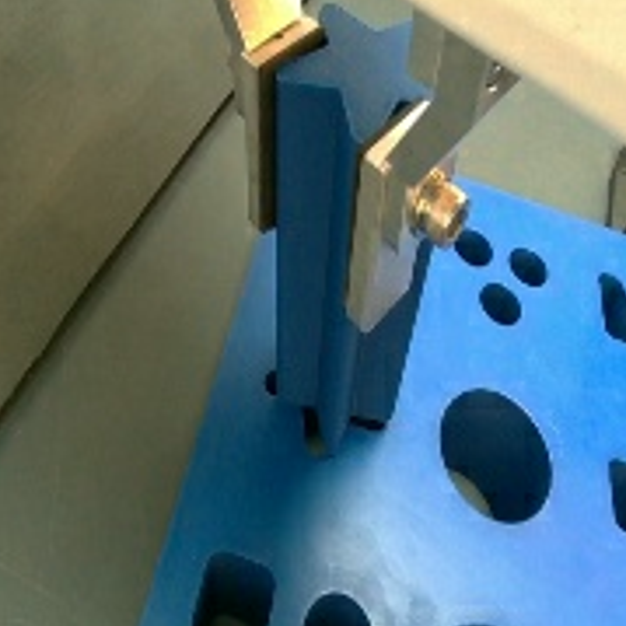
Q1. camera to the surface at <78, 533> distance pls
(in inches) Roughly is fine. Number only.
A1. 9

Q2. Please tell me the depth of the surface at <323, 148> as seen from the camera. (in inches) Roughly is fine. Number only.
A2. 5

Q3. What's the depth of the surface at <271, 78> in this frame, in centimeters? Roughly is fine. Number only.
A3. 13

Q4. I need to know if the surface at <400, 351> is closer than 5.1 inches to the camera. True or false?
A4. False

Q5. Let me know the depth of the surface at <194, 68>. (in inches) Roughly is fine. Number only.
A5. 14

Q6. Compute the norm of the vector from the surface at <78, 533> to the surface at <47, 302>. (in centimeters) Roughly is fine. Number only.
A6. 9

